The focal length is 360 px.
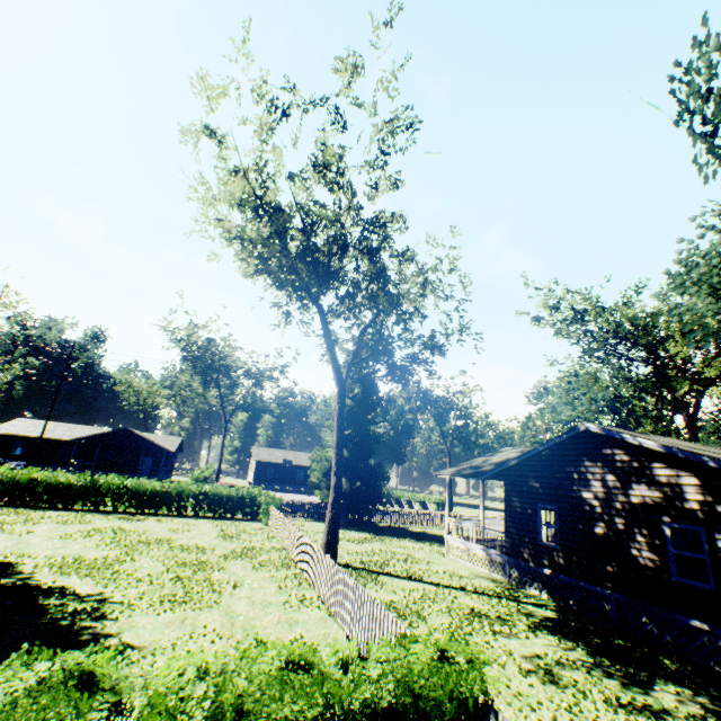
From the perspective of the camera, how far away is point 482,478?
18531mm

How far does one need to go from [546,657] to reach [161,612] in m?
10.2

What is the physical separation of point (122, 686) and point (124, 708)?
10.9 inches

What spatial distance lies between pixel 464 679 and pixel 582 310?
3694cm

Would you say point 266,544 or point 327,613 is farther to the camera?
point 266,544

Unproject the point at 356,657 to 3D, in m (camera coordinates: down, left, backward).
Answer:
(3.99, 0.05, -4.84)

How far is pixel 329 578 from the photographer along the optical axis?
11.1m

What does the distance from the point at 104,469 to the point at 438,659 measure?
57517 mm

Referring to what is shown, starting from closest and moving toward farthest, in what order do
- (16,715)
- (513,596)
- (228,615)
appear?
1. (16,715)
2. (228,615)
3. (513,596)

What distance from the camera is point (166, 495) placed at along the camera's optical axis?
2531 cm

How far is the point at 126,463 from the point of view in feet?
164

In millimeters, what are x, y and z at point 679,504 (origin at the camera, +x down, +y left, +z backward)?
(4358, -9690, -10938)

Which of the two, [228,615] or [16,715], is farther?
[228,615]

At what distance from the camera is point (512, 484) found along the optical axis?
17.3 meters

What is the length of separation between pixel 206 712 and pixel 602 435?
1466 centimetres

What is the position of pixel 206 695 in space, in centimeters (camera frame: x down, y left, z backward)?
(345, 158, -371)

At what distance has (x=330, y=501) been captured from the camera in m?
17.2

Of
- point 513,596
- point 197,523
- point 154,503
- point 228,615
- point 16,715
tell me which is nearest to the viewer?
point 16,715

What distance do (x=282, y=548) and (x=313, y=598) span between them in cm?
733

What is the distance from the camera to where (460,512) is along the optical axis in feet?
178

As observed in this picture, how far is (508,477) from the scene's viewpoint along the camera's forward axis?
17.6m

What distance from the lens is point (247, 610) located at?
1034cm

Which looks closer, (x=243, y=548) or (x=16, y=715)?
(x=16, y=715)
